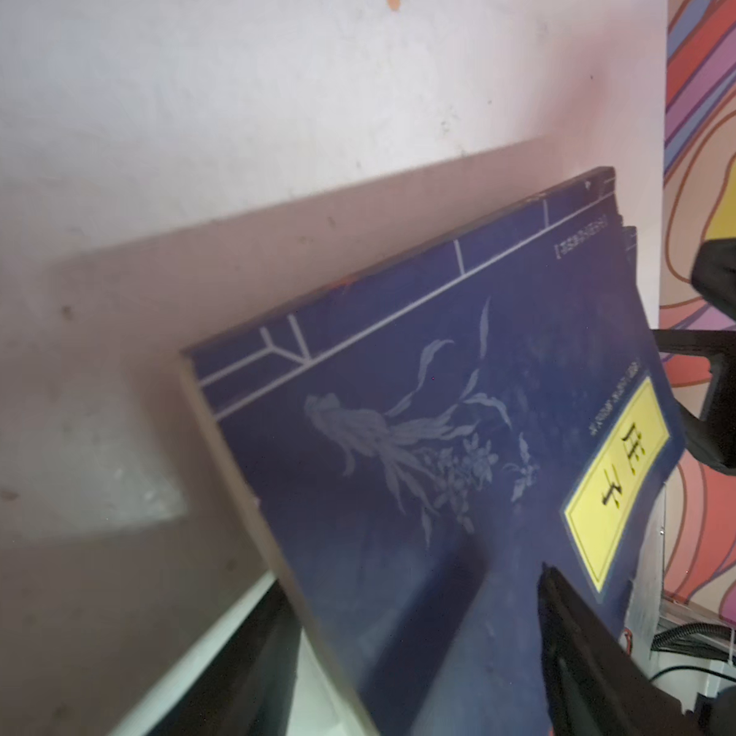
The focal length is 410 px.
How far forward along the gripper's axis does the yellow label sit relative to the gripper's fingertips (mm)? Digits only.
Answer:
53
Is the yellow label sitting left or right of the fingertips?
Answer:
right
